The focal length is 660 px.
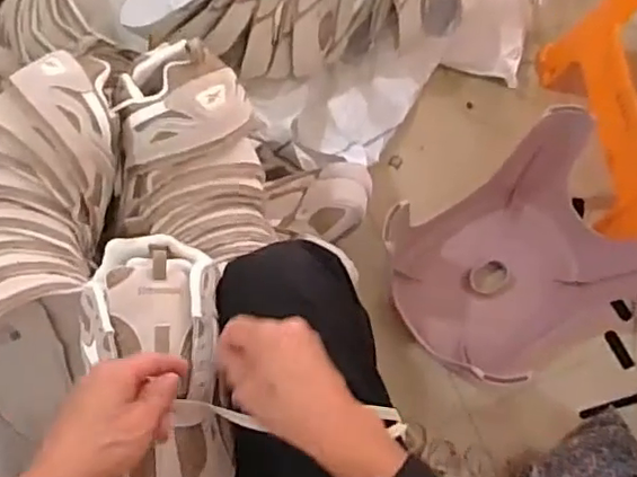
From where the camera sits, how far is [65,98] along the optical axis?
0.609 metres

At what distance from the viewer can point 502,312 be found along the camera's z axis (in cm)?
96.8

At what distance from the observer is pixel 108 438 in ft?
1.238

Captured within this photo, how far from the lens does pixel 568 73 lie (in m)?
1.022

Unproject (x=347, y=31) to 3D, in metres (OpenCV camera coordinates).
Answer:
(0.039, -0.292, 0.972)

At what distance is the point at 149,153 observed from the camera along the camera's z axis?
0.654m

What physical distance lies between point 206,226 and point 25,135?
0.190 metres

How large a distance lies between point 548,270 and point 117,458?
0.755 meters

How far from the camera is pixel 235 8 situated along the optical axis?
0.872 metres

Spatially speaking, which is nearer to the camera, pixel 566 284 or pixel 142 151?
pixel 142 151

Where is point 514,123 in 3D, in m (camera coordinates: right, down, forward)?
(0.302, -0.175, 1.071)

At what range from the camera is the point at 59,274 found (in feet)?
1.891

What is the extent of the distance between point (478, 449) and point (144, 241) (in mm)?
580

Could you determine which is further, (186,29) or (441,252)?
(441,252)

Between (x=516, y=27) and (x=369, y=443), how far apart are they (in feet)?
2.730

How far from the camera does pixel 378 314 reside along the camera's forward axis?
911 millimetres

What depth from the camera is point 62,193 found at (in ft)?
1.997

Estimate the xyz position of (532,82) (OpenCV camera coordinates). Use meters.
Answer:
(0.330, -0.238, 1.080)

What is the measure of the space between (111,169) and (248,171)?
0.475 feet

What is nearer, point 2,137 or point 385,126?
point 2,137

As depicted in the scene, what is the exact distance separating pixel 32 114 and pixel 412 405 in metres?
0.608

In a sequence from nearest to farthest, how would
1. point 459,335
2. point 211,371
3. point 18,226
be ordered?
point 211,371
point 18,226
point 459,335

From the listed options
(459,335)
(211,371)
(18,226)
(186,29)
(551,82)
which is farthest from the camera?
(551,82)
